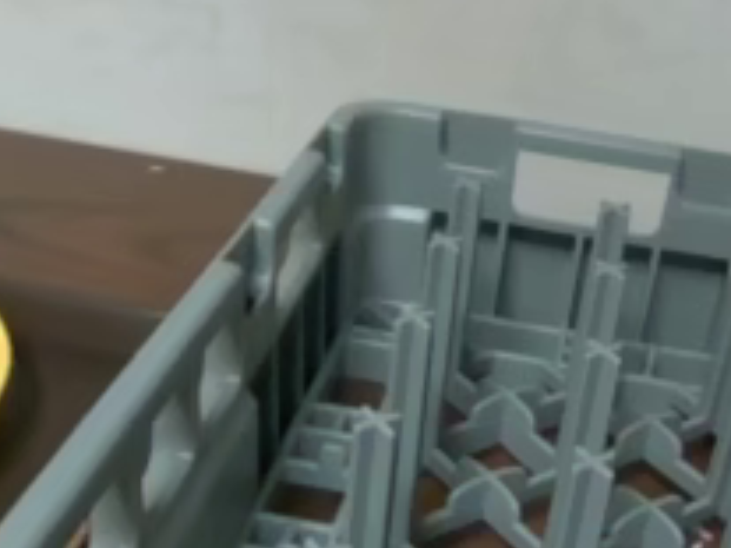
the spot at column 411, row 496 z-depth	0.356 m.
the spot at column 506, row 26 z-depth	0.572 m.
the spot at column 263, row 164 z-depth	0.637 m.
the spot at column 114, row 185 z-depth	0.611 m.
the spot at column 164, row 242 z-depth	0.557 m.
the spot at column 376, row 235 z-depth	0.471 m.
